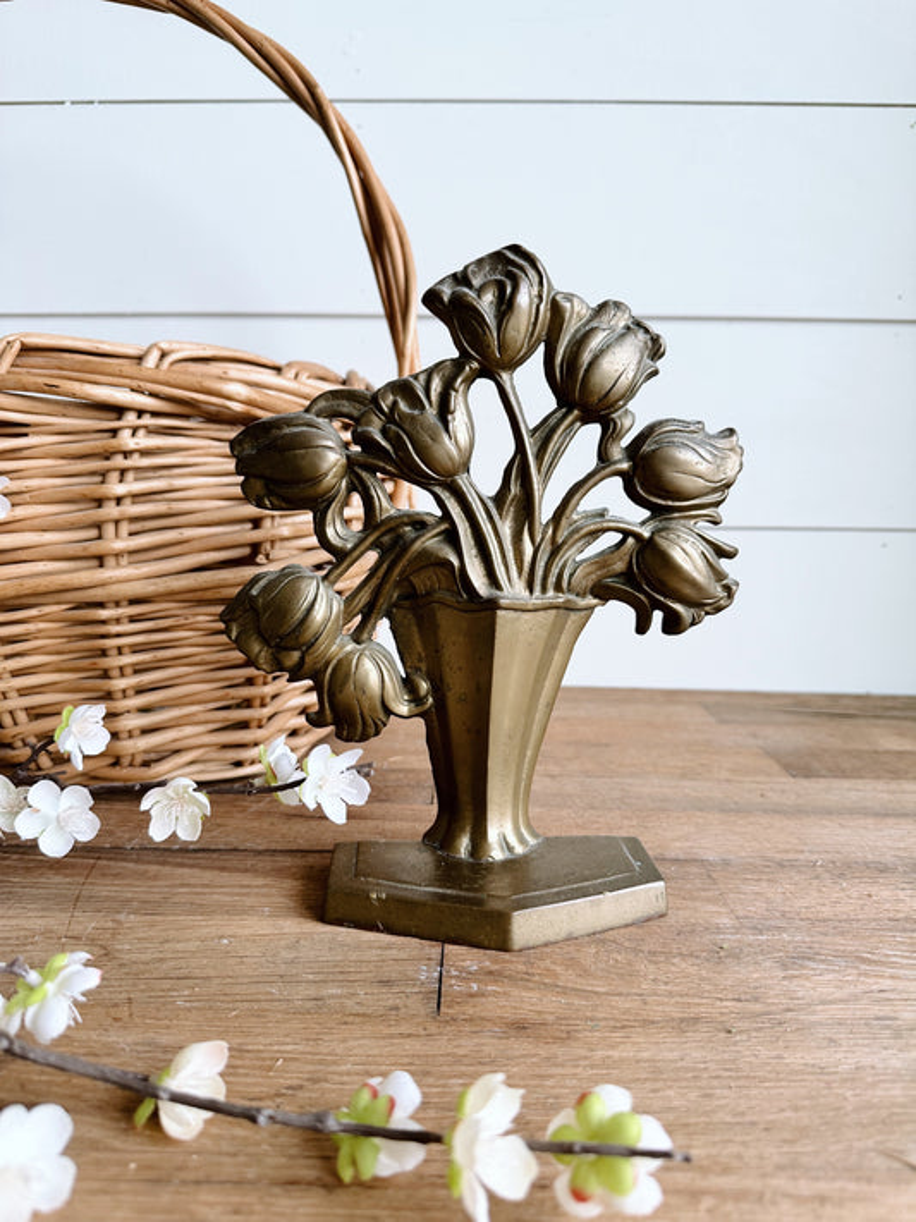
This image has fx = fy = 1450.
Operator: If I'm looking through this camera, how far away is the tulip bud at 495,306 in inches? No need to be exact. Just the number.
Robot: 20
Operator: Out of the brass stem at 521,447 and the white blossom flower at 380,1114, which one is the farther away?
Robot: brass stem
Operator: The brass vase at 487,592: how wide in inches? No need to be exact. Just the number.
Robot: 7
